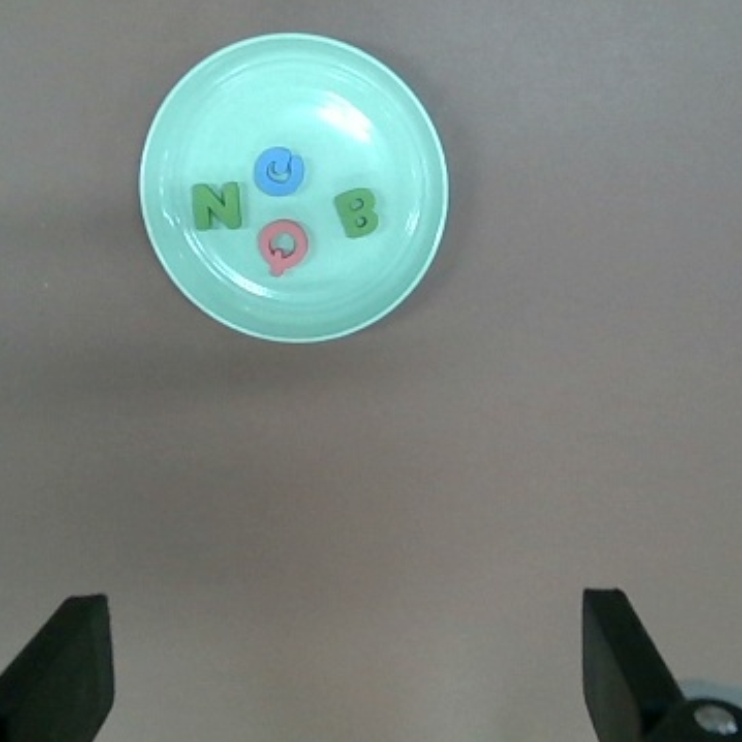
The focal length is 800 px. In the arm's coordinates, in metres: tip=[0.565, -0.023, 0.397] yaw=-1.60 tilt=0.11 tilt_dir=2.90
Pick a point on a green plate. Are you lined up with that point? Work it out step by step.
Green plate: at (292, 182)
Where the gripper would land: (390, 275)
Error right in the image ≈ -0.065 m
Error up in the image ≈ 0.063 m
Image right, in the arm's axes = (cos(yaw), sin(yaw)) = (cos(-1.60), sin(-1.60)) = (-0.029, -1.000)
Image up, in the arm's axes = (-sin(yaw), cos(yaw)) = (1.000, -0.029)
Move = error right · image right + error up · image up = -0.065 · (-0.029, -1.000) + 0.063 · (1.000, -0.029) = (0.065, 0.063) m
New position = tip + move = (0.565, -0.023) + (0.065, 0.063) = (0.630, 0.040) m
Distance to move = √(0.065² + 0.063²) = 0.091 m
Lined up (within 0.02 m)? 0.091 ≥ 0.02, so no
